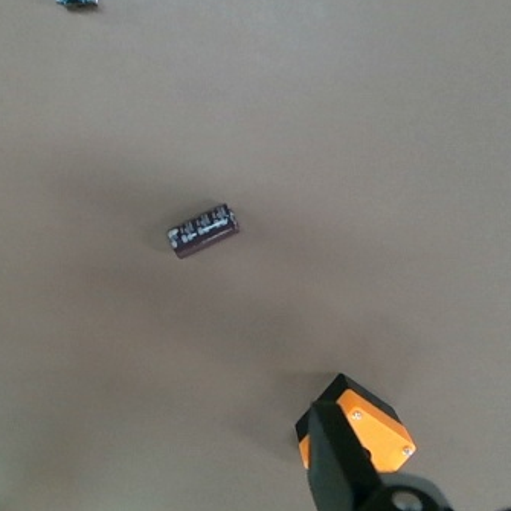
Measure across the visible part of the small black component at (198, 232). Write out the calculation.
True size ≈ 6.4 cm
Edge pixels: (170, 246), (234, 216)
Size in pixels = √((234 - 170)² + (246 - 216)²) = 71 px
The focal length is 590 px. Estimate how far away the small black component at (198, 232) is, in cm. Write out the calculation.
Depth = focal length · true size / size in pixels = 590 · 6.4 / 71 = 53.2 cm
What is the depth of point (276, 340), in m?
0.584
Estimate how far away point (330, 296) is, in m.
0.572
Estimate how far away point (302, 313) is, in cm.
57.7
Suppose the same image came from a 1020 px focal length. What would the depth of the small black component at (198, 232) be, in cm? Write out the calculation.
Depth = focal length · true size / size in pixels = 1020 · 6.4 / 71 = 91.9 cm
